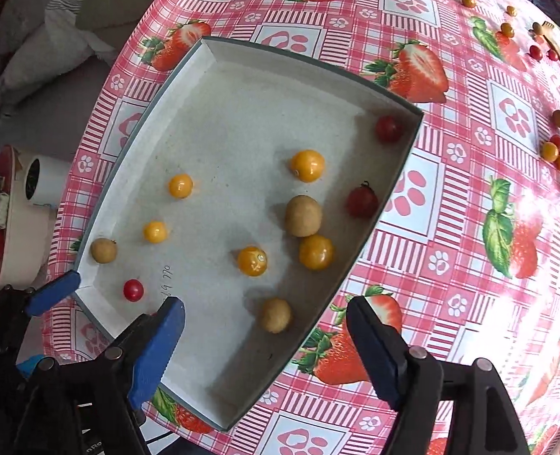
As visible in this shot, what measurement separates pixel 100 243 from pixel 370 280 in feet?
0.796

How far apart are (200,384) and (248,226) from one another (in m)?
0.153

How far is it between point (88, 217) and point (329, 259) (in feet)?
0.811

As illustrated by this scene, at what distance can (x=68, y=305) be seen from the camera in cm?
21.6

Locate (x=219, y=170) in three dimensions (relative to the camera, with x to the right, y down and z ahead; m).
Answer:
(-0.050, -0.048, 0.208)

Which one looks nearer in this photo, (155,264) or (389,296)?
(389,296)

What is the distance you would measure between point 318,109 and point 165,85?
14.0 centimetres

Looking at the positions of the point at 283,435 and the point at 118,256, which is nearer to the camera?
the point at 283,435

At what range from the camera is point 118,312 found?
0.219 m

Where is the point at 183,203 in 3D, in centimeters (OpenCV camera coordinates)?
(-8.3, -2.1, 21.2)

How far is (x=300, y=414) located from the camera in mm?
184

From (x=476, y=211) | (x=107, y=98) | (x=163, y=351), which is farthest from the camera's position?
(x=107, y=98)

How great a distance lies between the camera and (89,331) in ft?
0.751

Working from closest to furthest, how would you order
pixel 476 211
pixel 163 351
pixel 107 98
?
pixel 163 351 < pixel 476 211 < pixel 107 98

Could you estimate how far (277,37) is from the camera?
0.712ft

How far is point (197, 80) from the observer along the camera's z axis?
223 mm

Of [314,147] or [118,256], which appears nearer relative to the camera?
[314,147]

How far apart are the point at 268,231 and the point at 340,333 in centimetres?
9.8

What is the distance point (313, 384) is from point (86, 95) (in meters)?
1.648

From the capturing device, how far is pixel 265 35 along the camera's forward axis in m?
0.220

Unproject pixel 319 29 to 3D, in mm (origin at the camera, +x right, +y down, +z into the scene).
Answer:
(45, -207, 209)

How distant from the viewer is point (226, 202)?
0.671 feet

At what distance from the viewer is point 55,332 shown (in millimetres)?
202
